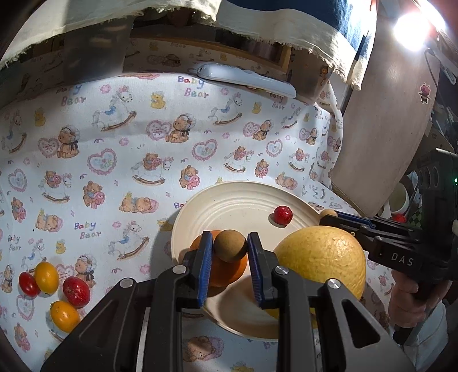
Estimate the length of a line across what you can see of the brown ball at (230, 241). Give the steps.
Physical size ≈ 2.2 cm
Edges: (230, 229), (230, 262)
Size in pixels = 262 - 229 = 33 px
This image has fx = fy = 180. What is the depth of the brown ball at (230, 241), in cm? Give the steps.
Depth = focal length · physical size / size in pixels = 180 · 2.2 / 33 = 12.0 cm
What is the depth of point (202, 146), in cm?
22.1
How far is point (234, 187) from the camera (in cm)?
22.7
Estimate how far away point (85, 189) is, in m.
0.16
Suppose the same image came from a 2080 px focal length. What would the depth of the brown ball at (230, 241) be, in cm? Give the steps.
Depth = focal length · physical size / size in pixels = 2080 · 2.2 / 33 = 138.7 cm
